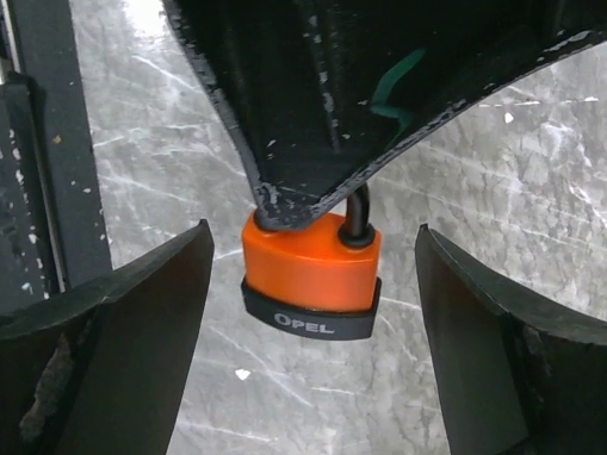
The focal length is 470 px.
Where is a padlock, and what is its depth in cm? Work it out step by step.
Pixel: (310, 284)
Opposite edges: (245, 260), (377, 263)
Span in the image = √((377 - 245)² + (263 - 260)²) = 132 px
True span ≈ 4.1 cm
Depth = focal length × true span / span in the image = 470 × 4.1 / 132 = 14.6 cm
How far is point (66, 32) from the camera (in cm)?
26.0
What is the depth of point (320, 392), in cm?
32.8
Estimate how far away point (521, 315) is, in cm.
7.8
